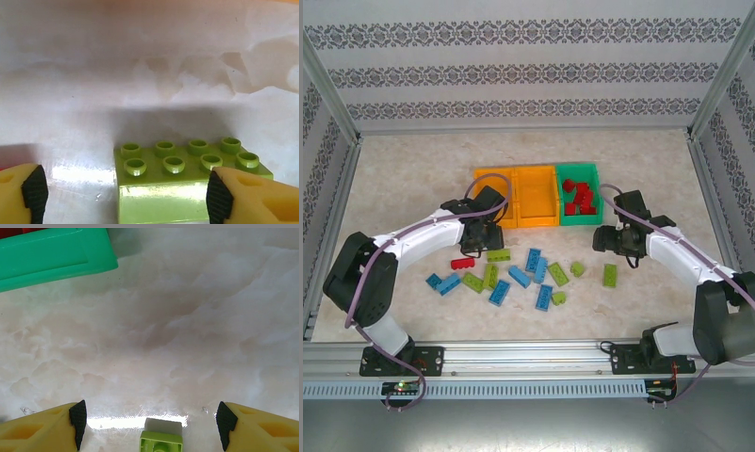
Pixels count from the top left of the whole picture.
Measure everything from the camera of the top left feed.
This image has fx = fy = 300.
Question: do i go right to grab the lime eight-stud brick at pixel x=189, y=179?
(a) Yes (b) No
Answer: a

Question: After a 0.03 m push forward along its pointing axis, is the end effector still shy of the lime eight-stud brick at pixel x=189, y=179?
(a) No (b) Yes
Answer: a

